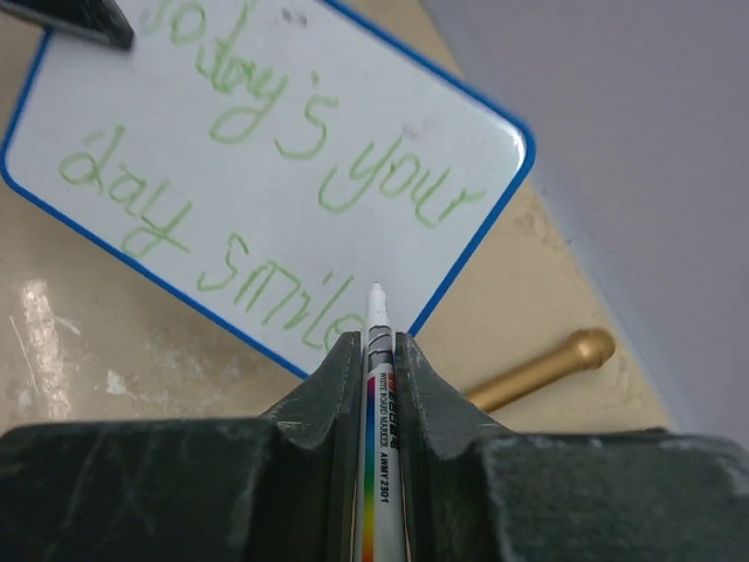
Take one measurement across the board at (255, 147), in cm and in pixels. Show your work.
Physical size ≈ 25.9 cm
Opposite edges: (101, 47), (454, 278)
Size in pixels = sqrt((454 - 101)^2 + (278 - 47)^2) = 422 px
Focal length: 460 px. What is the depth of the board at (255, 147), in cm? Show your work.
Depth = focal length * physical size / size in pixels = 460 * 25.9 / 422 = 28.2 cm
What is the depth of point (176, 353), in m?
0.436
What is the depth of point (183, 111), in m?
0.284
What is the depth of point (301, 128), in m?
0.279
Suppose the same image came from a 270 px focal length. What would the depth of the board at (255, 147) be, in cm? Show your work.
Depth = focal length * physical size / size in pixels = 270 * 25.9 / 422 = 16.6 cm
